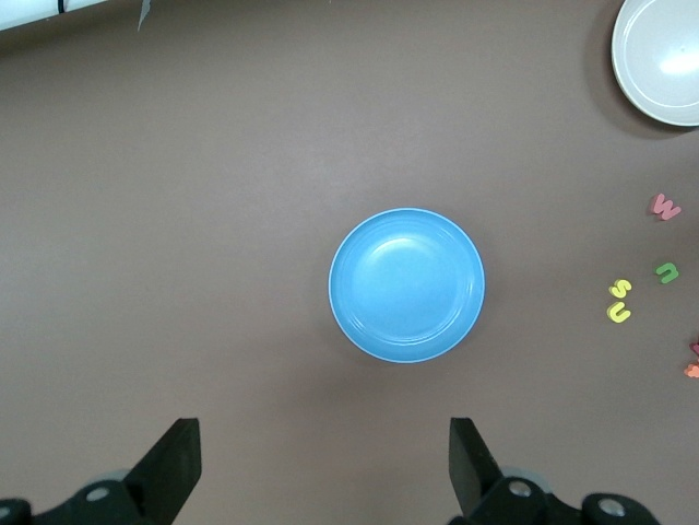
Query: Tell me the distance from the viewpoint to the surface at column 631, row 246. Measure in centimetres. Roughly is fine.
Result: Around 55 cm
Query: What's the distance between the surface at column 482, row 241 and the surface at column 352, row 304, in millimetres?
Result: Around 189 mm
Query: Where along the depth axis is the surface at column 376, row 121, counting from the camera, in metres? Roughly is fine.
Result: Around 0.54 m
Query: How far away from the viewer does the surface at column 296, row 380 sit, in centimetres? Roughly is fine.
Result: Around 57 cm
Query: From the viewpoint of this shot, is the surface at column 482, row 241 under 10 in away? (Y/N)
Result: N
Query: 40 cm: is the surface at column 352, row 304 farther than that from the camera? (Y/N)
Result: Y
